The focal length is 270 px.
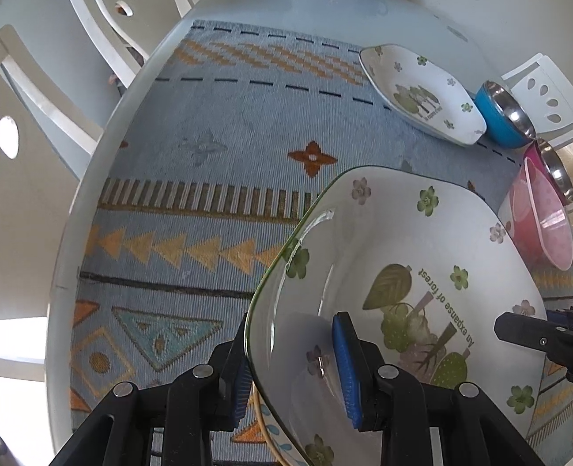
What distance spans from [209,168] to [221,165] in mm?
11

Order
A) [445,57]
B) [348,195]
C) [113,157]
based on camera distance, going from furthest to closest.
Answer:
[445,57], [113,157], [348,195]

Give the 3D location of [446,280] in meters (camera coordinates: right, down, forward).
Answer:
(0.103, 0.029, 0.150)

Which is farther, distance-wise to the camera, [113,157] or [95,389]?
[113,157]

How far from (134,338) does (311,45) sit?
399mm

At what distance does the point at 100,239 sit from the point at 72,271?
0.037 meters

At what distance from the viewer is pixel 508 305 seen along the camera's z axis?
137 mm

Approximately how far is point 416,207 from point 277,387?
126 mm

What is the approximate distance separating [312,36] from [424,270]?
0.364 metres

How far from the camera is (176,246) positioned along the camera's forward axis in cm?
18.9

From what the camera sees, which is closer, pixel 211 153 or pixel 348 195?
pixel 348 195

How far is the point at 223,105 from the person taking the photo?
24.7 cm

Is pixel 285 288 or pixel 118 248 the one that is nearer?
pixel 285 288

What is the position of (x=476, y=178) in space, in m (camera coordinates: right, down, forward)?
(0.237, -0.073, 0.276)

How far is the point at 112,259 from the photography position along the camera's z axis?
0.177 meters

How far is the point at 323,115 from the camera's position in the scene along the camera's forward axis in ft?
0.858

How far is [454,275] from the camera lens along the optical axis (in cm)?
15.2

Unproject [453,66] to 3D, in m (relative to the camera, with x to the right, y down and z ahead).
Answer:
(0.335, -0.349, 0.400)

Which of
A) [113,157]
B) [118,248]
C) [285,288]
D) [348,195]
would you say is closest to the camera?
[285,288]

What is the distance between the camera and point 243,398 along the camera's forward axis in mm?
74

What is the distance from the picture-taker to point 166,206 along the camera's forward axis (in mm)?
199

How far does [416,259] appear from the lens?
0.150 m
